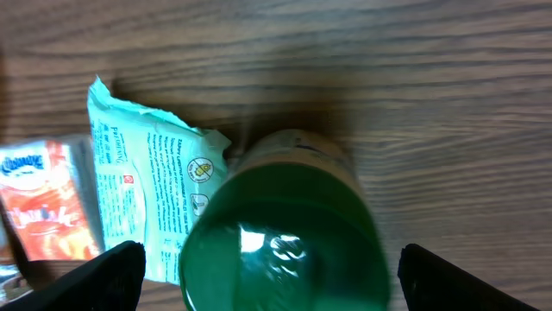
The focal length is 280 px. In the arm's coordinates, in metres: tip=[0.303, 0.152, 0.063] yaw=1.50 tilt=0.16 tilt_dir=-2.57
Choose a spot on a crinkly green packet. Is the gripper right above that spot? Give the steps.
Crinkly green packet: pixel (159, 164)
Where the gripper would land: (273, 257)
Error right in the image: about -0.060 m
Error up in the image: about 0.015 m
Image right, in the arm's axes = (cos(yaw), sin(yaw)) = (cos(1.50), sin(1.50)) = (0.071, 0.997)
Image up, in the arm's axes = (-sin(yaw), cos(yaw)) = (-0.997, 0.071)
Move = error right * image right + error up * image up = -0.060 * (0.071, 0.997) + 0.015 * (-0.997, 0.071) = (-0.019, -0.059) m
New position = tip + move = (0.303, 0.152) + (-0.019, -0.059) = (0.284, 0.093) m
Distance to move = sqrt((-0.019)^2 + (-0.059)^2) = 0.062 m
Lined up (within 0.02 m)? 0.062 >= 0.02, so no
